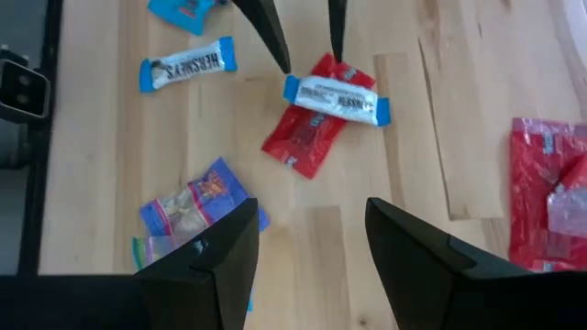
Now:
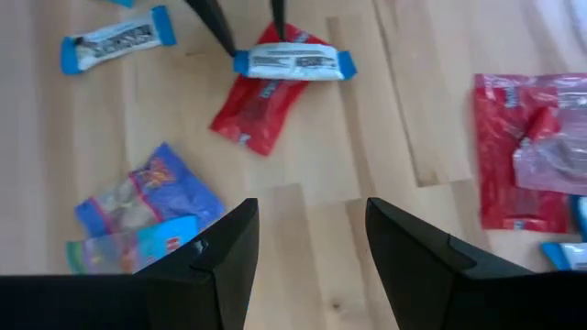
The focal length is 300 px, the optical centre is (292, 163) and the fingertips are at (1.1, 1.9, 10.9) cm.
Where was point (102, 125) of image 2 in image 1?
[168, 137]
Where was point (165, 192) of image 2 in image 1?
[218, 202]
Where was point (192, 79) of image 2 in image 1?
[249, 103]
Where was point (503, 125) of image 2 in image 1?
[539, 169]
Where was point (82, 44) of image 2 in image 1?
[158, 66]
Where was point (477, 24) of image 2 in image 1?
[519, 70]
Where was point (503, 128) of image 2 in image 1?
[538, 173]
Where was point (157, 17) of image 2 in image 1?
[223, 47]
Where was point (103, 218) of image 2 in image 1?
[163, 220]
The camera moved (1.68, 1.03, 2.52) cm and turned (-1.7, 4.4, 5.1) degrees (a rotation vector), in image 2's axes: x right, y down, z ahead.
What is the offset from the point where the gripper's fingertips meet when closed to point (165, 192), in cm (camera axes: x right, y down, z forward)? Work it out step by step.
In image 1: (218, 202)
Lens distortion: small
Corrected for the turn = (218, 202) rotated by (1.7, -4.4, -5.1) degrees = (197, 201)
Shift in x = 197 - 165 = 32 px
Pixels from centre = 197 - 292 = -95 px
Depth = (focal length * move right - pixels from centre * move ahead) / shift = (300 * 1.68 - (-95) * 2.52) / 32 = (504 - (-239.4)) / 32 = 743.4 / 32 = 23.2 cm
Right of the camera = (x - centre x) * depth / focal length = (165 - 292) * 23.2 / 300 = -9.8 cm
Down from the camera = (y - centre y) * depth / focal length = (192 - 163) * 23.2 / 300 = 2.2 cm
Offset = (right, down, depth) - fingertips = (-9.8, 2.2, 23.2) - (1.1, 1.9, 10.9) = (-10.9, 0.3, 12.3) cm
Would the fingertips close on that exact spot? no
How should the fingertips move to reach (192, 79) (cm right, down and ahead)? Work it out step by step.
In image 1: (249, 103)
Lens distortion: small
Corrected for the turn = (249, 103) rotated by (1.7, -4.4, -5.1) degrees = (219, 98)
Shift in x = 219 - 192 = 27 px
Pixels from centre = 219 - 292 = -73 px
Depth = (focal length * move right - pixels from centre * move ahead) / shift = (300 * 1.68 - (-73) * 2.52) / 27 = (504 - (-183.96)) / 27 = 687.96 / 27 = 25.5 cm
Right of the camera = (x - centre x) * depth / focal length = (192 - 292) * 25.5 / 300 = -8.5 cm
Down from the camera = (y - centre y) * depth / focal length = (79 - 163) * 25.5 / 300 = -7.1 cm
Offset = (right, down, depth) - fingertips = (-8.5, -7.1, 25.5) - (1.1, 1.9, 10.9) = (-9.6, -9.0, 14.6) cm
Would the fingertips close on that exact spot? no
